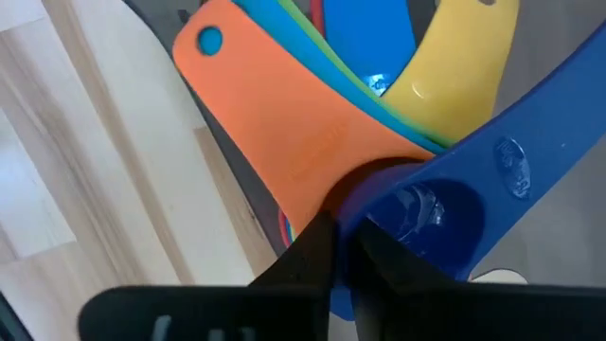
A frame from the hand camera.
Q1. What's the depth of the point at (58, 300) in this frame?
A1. approx. 7.2 in

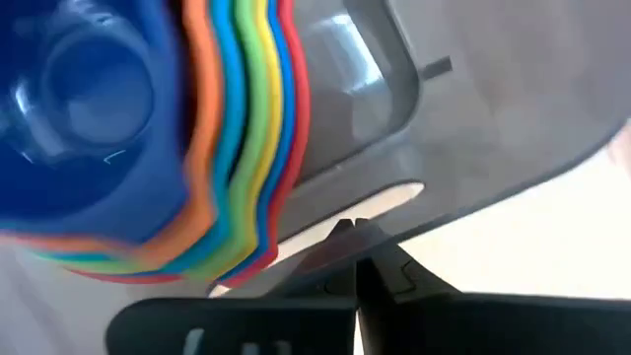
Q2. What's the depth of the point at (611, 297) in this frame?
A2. approx. 5.5 in

